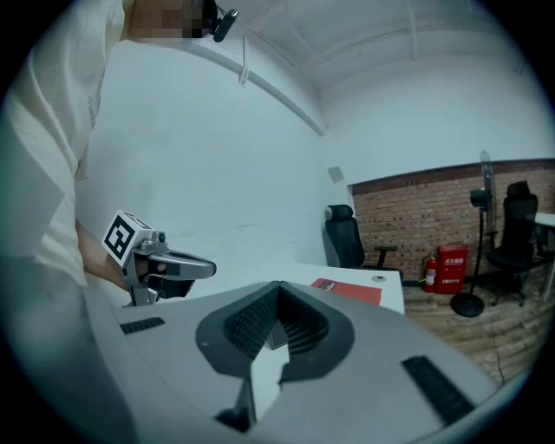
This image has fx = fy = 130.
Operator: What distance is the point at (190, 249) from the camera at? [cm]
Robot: 41.6cm
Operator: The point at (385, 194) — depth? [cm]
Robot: 133.0cm
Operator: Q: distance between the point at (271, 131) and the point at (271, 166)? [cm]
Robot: 28.5cm
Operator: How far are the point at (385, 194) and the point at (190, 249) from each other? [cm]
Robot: 190.3cm
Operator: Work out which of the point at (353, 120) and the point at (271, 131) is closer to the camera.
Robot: the point at (271, 131)
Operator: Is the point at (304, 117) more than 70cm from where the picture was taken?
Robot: yes
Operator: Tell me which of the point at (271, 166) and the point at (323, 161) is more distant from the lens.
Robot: the point at (323, 161)
